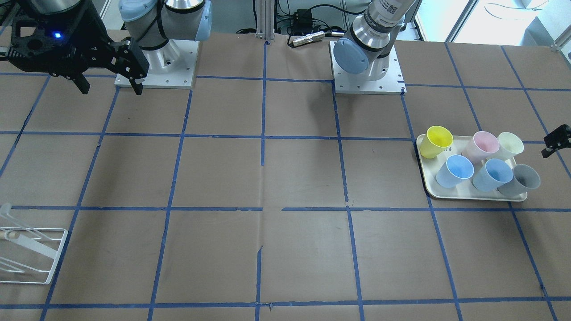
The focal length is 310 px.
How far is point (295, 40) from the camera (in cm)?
117.5
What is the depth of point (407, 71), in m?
1.146
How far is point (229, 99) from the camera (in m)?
1.038
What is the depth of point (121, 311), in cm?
71.5
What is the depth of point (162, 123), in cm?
98.3
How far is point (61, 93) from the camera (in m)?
1.023
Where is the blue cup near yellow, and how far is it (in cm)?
(447, 176), 86.1 cm
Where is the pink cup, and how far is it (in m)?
(483, 144), 0.938 m
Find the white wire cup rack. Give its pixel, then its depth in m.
(50, 240), 0.779 m
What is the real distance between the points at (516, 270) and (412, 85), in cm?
64.9
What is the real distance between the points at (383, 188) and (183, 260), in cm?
58.0
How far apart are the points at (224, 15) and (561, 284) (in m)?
2.365
